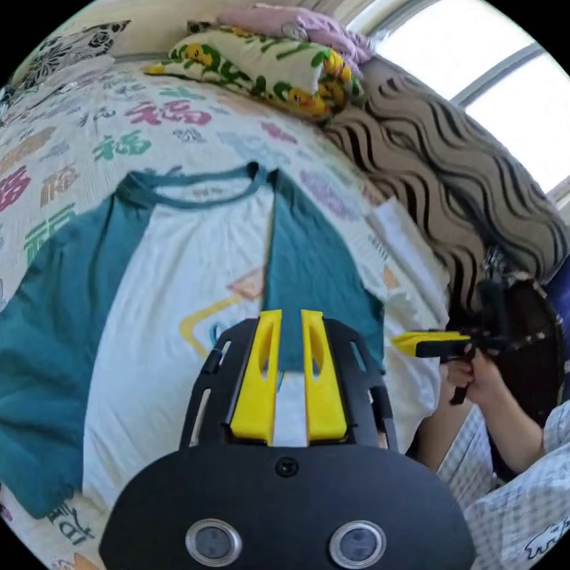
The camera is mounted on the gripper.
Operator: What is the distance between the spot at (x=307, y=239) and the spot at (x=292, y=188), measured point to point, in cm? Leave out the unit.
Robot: 11.0
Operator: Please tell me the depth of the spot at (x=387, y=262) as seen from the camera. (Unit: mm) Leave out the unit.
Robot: 427
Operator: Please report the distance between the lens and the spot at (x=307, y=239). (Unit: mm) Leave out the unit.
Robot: 295
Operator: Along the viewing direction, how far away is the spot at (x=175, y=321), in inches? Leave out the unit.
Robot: 6.7
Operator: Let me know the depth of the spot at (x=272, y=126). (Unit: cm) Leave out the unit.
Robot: 52.5
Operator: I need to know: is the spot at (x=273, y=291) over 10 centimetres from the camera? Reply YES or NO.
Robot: YES.
